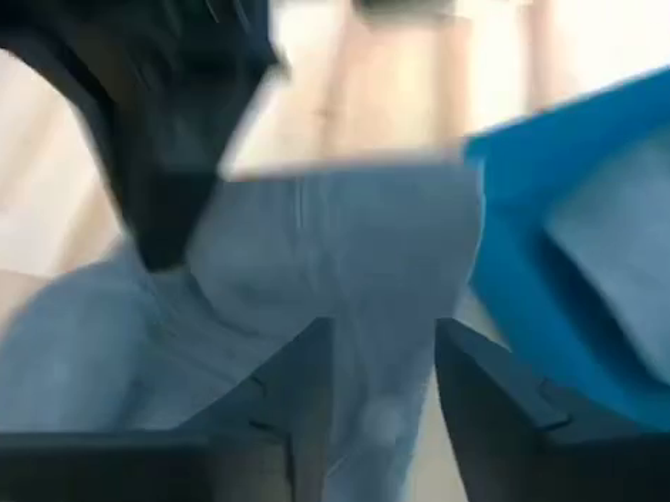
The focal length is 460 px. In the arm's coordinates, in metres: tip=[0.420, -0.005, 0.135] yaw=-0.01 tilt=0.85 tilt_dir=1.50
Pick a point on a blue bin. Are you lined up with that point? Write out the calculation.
Blue bin: pixel (541, 154)
Spot straight below the gripper: (354, 408)
Offset right in the picture: about 0.115 m
Offset up in the picture: about 0.152 m
Picture right, in the arm's axes = (cos(yaw), sin(yaw)) = (cos(-0.01), sin(-0.01)) = (1.000, -0.010)
Picture up, in the arm's axes = (-sin(yaw), cos(yaw)) = (0.010, 1.000)
Move = offset right * picture right + offset up * picture up = 0.115 * (1.000, -0.010) + 0.152 * (0.010, 1.000) = (0.117, 0.151) m
New position = tip + move = (0.420, -0.005) + (0.117, 0.151) = (0.537, 0.146) m
Distance to move = sqrt(0.117^2 + 0.151^2) = 0.191 m
Lined up (within 0.02 m)? 0.191 >= 0.02, so no
